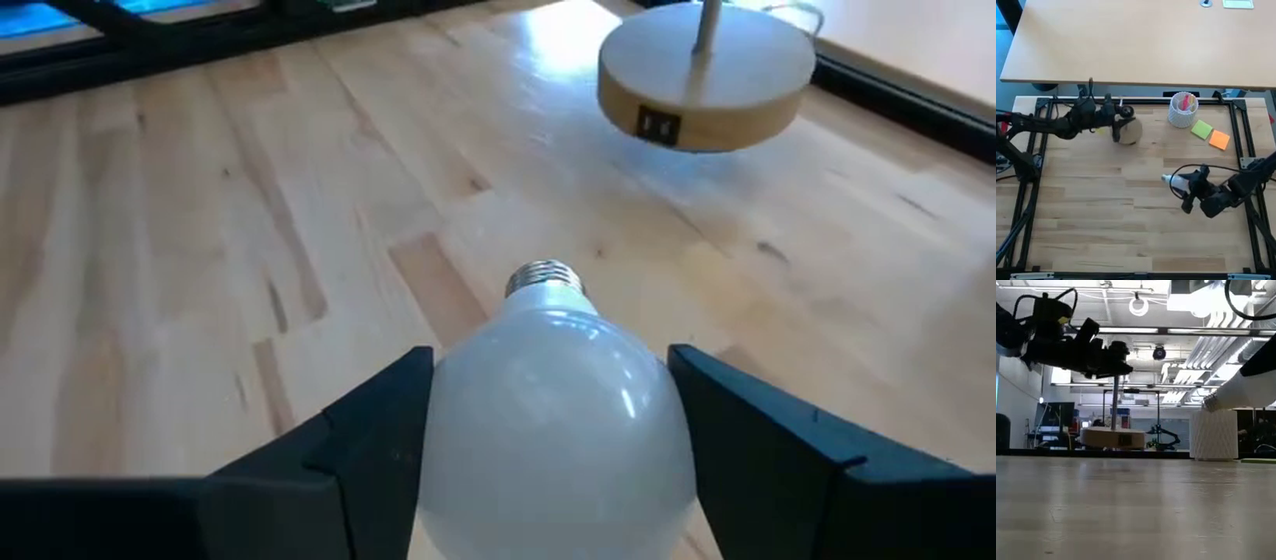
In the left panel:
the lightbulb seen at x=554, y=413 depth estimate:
8.6 centimeters.
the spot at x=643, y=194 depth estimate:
34.2 centimeters.
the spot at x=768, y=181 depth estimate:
34.9 centimeters.
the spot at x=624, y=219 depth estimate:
32.4 centimeters.
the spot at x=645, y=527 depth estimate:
8.6 centimeters.
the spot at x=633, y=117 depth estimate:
32.4 centimeters.
